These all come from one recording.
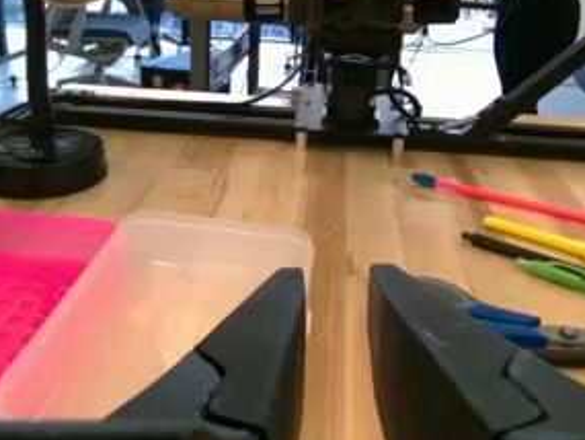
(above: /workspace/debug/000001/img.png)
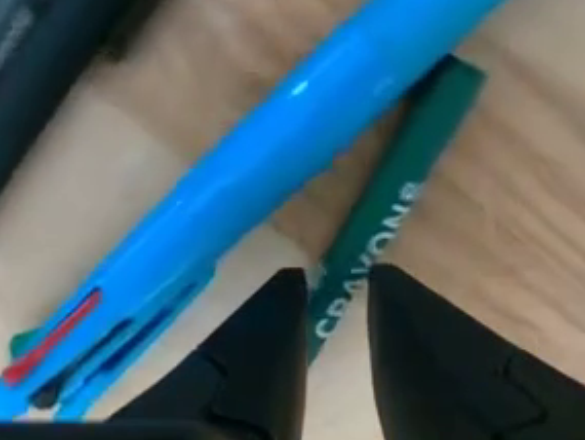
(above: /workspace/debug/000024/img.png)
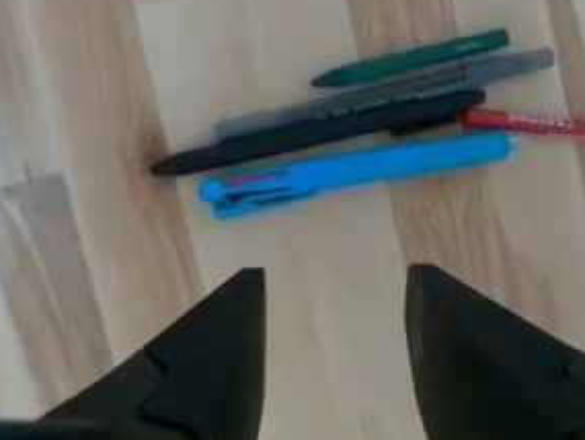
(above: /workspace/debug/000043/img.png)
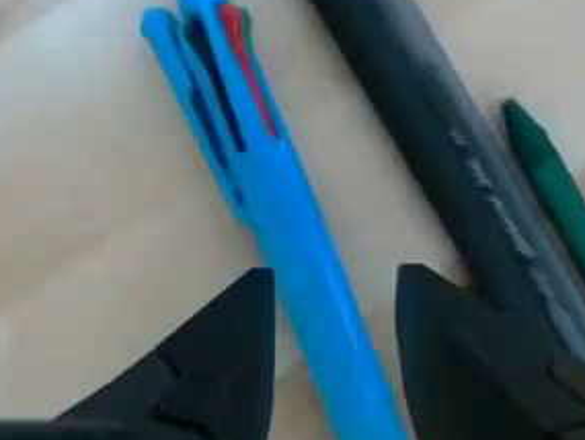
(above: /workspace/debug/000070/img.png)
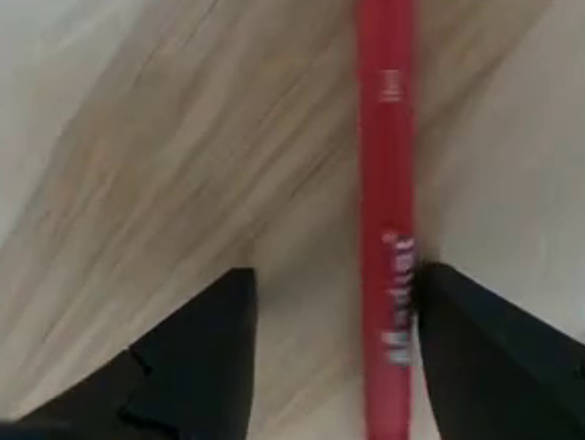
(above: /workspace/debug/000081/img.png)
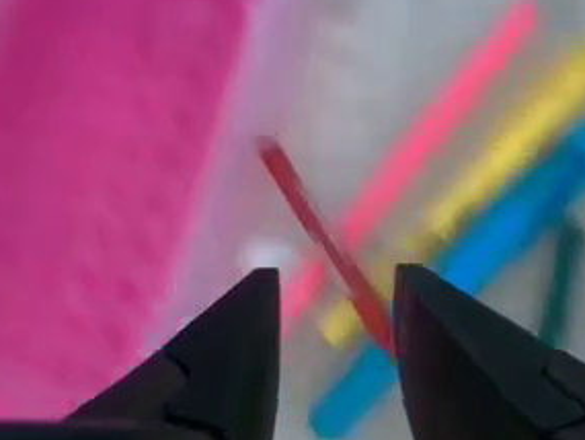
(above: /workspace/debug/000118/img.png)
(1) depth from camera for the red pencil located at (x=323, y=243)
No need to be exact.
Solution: 23 cm.
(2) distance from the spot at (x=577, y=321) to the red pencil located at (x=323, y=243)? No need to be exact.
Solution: 9 cm.
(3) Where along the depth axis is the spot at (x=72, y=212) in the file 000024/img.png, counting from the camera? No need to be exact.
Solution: 12 cm.
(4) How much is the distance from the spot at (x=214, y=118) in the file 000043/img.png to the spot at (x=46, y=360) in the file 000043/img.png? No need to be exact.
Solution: 12 cm.
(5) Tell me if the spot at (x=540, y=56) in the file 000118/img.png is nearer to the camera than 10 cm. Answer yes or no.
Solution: No.
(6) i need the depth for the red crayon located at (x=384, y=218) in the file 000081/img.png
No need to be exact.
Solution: 10 cm.
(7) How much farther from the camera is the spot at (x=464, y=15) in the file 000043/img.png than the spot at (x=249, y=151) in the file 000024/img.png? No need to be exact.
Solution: 19 cm.
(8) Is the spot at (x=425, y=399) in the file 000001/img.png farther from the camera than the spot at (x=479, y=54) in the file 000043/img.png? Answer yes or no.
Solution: No.
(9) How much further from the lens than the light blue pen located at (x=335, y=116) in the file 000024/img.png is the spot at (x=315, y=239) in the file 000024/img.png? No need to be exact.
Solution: 2 cm.
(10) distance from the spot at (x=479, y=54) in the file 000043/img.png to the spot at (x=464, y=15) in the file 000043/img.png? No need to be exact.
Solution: 2 cm.
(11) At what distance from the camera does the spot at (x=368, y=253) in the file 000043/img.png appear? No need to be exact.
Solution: 29 cm.
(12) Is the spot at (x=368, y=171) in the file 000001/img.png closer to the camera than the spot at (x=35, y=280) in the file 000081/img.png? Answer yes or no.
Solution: No.
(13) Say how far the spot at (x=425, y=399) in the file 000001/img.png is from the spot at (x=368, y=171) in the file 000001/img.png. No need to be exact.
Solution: 61 cm.
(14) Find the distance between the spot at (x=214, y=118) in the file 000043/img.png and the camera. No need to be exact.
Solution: 28 cm.
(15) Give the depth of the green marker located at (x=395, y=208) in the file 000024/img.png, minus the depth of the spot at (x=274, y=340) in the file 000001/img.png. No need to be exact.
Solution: 3 cm.
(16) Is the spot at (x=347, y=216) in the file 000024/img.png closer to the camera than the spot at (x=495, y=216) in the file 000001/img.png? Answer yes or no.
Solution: Yes.
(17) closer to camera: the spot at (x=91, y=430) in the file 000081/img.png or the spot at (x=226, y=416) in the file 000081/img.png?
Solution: The spot at (x=91, y=430) in the file 000081/img.png.
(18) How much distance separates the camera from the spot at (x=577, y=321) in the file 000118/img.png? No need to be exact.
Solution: 22 cm.
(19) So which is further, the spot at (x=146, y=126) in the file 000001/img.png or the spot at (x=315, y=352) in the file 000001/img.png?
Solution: The spot at (x=146, y=126) in the file 000001/img.png.
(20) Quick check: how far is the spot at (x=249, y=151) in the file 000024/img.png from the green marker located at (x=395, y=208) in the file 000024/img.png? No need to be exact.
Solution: 3 cm.
